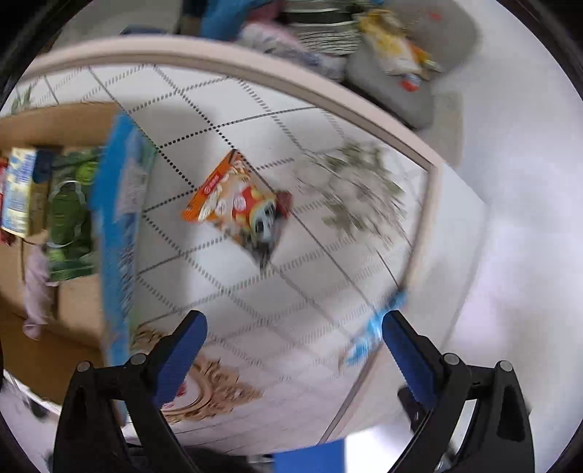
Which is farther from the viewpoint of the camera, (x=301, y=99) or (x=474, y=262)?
(x=474, y=262)

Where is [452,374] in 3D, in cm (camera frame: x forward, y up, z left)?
(5.3, -4.4, -5.4)

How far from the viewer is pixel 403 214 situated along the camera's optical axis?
0.28 m

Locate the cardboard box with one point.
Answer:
[44, 119]

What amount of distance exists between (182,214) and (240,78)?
5.71 inches

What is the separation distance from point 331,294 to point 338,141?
17.7cm

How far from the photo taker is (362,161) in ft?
0.78

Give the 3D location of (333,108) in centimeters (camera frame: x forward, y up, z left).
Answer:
(21.1, 15.4, -4.4)

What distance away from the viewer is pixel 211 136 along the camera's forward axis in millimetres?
175

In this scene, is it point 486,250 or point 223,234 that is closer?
point 223,234

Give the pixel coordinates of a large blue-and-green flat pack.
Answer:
(120, 233)

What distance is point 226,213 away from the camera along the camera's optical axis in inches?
7.62

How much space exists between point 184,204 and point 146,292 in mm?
93

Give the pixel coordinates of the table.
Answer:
(204, 58)

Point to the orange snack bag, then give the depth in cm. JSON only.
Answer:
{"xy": [235, 200], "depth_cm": 19.5}

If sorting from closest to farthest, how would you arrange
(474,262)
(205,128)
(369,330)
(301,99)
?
(205,128) < (301,99) < (369,330) < (474,262)

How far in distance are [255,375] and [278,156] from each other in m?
0.26

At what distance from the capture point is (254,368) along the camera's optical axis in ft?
0.80

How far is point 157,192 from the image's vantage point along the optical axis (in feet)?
0.54

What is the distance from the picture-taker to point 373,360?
32.8 cm

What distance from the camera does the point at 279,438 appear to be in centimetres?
30.0
